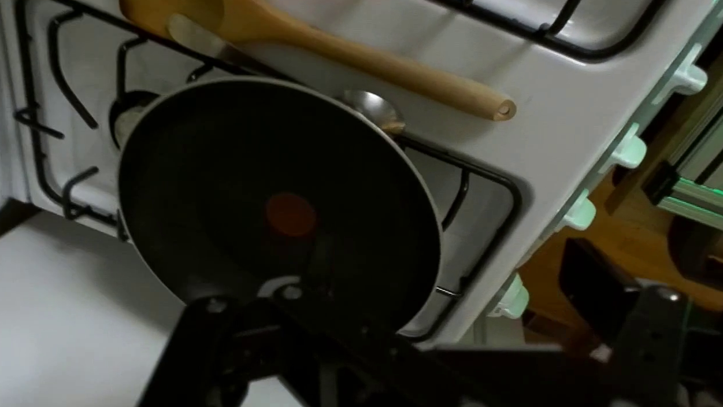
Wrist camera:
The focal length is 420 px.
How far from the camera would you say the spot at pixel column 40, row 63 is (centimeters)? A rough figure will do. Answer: 38
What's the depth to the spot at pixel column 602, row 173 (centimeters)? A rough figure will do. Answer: 37
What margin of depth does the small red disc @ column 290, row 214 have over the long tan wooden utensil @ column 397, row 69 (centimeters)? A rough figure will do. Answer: 7
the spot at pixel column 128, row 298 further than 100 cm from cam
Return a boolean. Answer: false
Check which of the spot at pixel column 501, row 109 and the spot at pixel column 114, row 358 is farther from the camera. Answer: spot at pixel column 114, row 358
